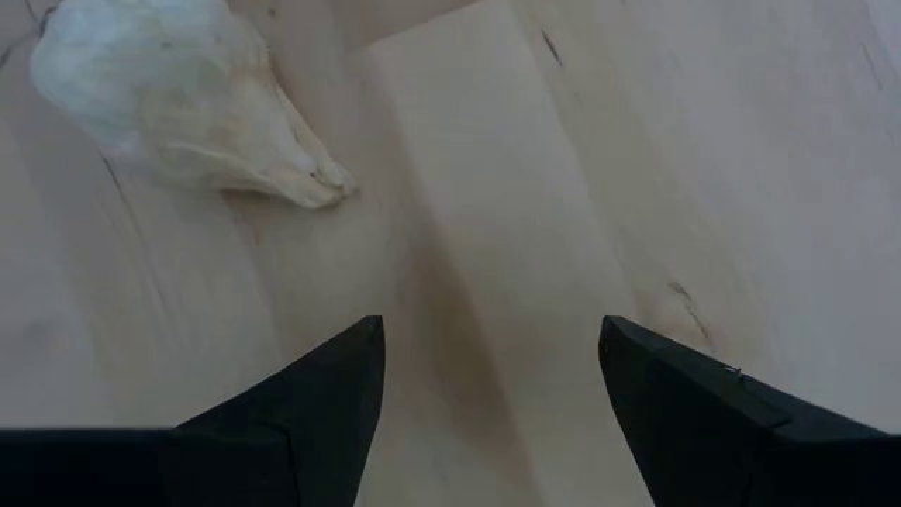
1. Align with the whitish garlic bulb at pixel (151, 68): left or right?
Left.
2. Checking: how far is the whitish garlic bulb at pixel (151, 68) from my camera right now (millimeters)?
88 mm.
